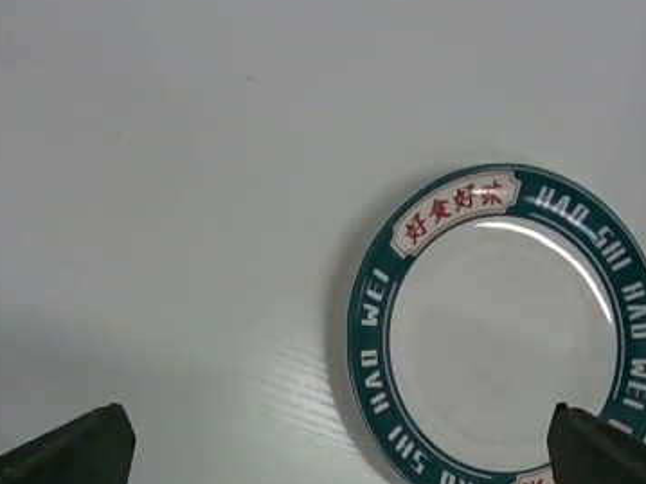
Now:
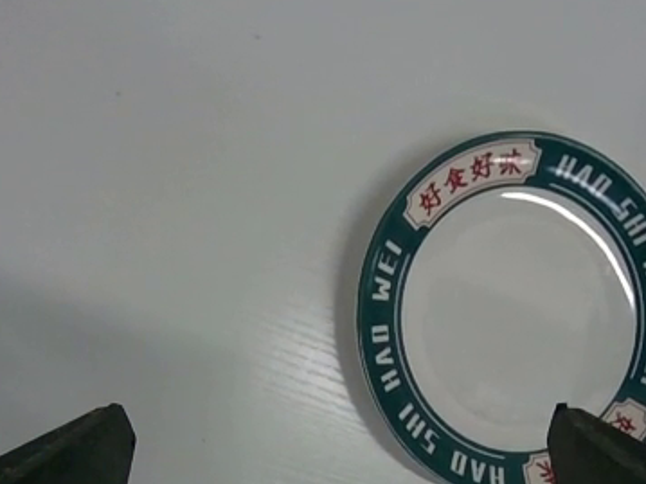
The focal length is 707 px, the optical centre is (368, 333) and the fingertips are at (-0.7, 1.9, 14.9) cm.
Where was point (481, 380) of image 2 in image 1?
[468, 402]
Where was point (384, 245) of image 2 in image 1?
[371, 273]
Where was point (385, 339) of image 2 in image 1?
[374, 363]
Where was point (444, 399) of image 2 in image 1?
[432, 421]
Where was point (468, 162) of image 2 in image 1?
[451, 194]
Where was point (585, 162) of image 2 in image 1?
[563, 193]
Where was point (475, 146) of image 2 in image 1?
[458, 178]
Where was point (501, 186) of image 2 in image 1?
[483, 216]
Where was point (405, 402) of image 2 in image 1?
[394, 423]
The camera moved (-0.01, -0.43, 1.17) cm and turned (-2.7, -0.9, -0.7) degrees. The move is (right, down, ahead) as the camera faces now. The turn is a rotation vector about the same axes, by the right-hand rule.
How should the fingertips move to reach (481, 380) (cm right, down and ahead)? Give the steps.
Same point in image 1: (468, 402)
Lens distortion: small
With the camera's turn undone = (468, 402) rotated by (2.7, 0.9, 0.7) degrees = (478, 370)
Disparity in y = 370 − 380 = -10 px
Pixels from centre = 370 − 333 = 37 px
Depth = (focal length × move down − pixels from centre × move ahead) / disparity = (707 × (-0.43) − 37 × 1.17) / (-10) = (-304.01 − 43.29) / (-10) = -347.3 / (-10) = 34.7 cm
Right of the camera = (x − centre x) × depth / focal length = (481 − 368) × 34.7 / 707 = 5.5 cm
Down from the camera = (y − centre y) × depth / focal length = (380 − 333) × 34.7 / 707 = 2.3 cm
Offset = (right, down, depth) − fingertips = (5.5, 2.3, 34.7) − (-0.7, 1.9, 14.9) = (6.2, 0.4, 19.8) cm
Is that point where the fingertips would close? no
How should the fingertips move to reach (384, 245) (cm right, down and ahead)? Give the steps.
Same point in image 1: (371, 273)
Lens distortion: small
With the camera's turn undone = (371, 273) rotated by (2.7, 0.9, 0.7) degrees = (383, 239)
Disparity in y = 239 − 245 = -6 px, too small to triangulate
Depth ≈ 32.3 cm
Right of the camera = (x − centre x) × depth / focal length = (384 − 368) × 32.3 / 707 = 0.7 cm
Down from the camera = (y − centre y) × depth / focal length = (245 − 333) × 32.3 / 707 = -4.0 cm
Offset = (right, down, depth) − fingertips = (0.7, -4.0, 32.3) − (-0.7, 1.9, 14.9) = (1.4, -5.9, 17.4) cm
Is that point where the fingertips would close? no
